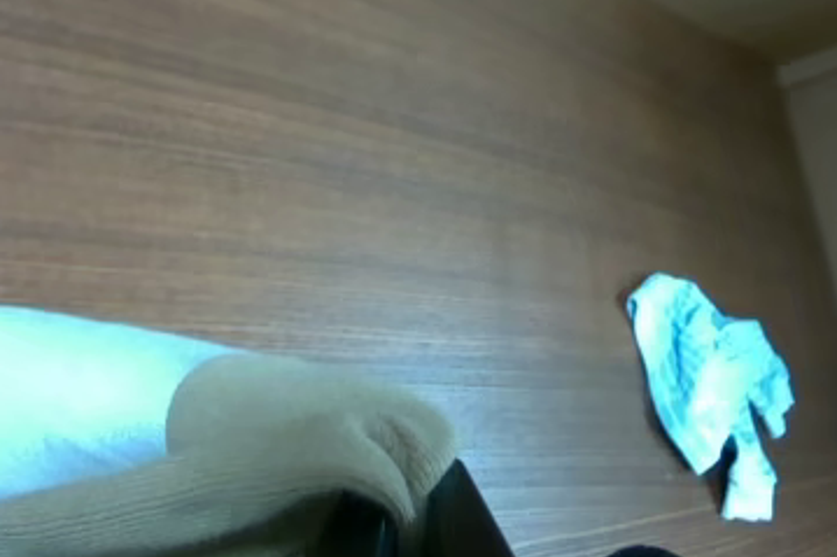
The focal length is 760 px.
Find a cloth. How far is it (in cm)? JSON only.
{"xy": [714, 367], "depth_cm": 61.9}
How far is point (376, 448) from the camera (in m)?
0.10
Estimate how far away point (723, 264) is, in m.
0.74
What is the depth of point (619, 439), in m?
0.56
